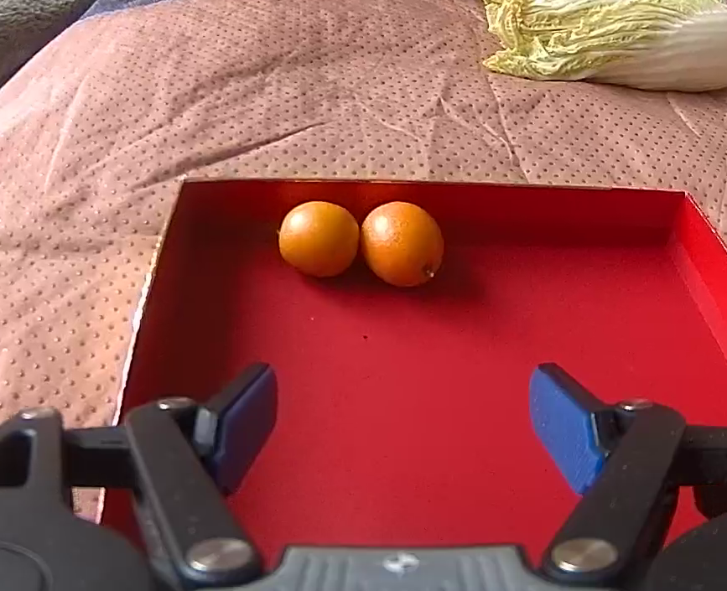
Where along the depth axis is the spot at (683, 399), counting from the camera (cm)? A rough figure will do. Format: JSON
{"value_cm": 22}
Could you figure out which of the spot at (345, 400) and the spot at (473, 77) is farther away? Format: JSON
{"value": "spot at (473, 77)"}
Estimate the camera's range to the spot at (650, 382). (in cm) A rough figure will do. Format: JSON
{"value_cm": 23}
distance from camera to the spot at (184, 209) (cm)? A rough figure will do. Format: JSON
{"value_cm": 25}
